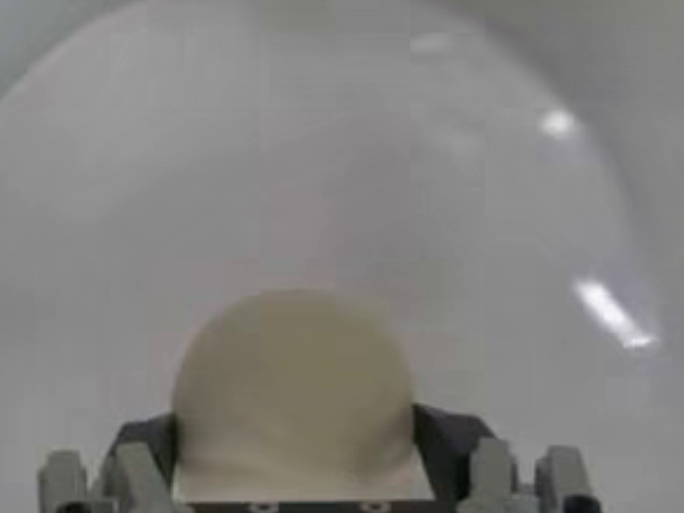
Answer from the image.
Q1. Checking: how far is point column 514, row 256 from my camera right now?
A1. Maybe 335 millimetres.

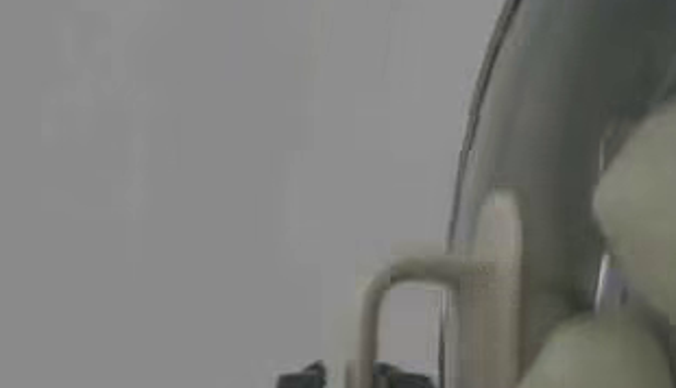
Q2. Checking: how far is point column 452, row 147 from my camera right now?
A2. Maybe 493 millimetres.

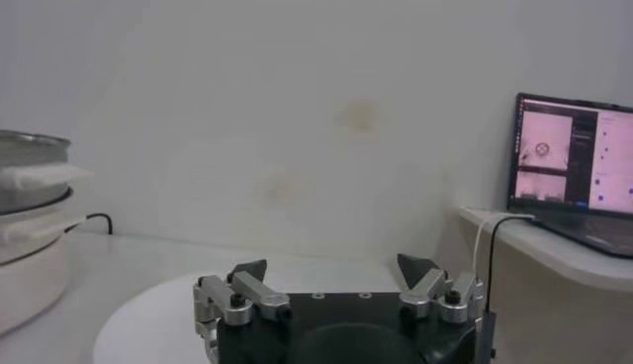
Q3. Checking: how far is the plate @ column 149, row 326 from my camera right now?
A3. Maybe 404 millimetres.

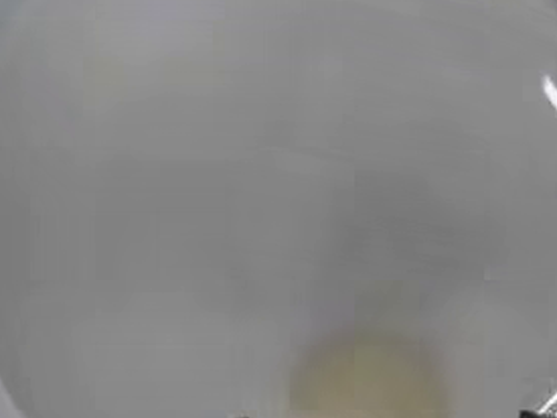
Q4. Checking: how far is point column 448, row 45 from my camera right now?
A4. Maybe 329 millimetres.

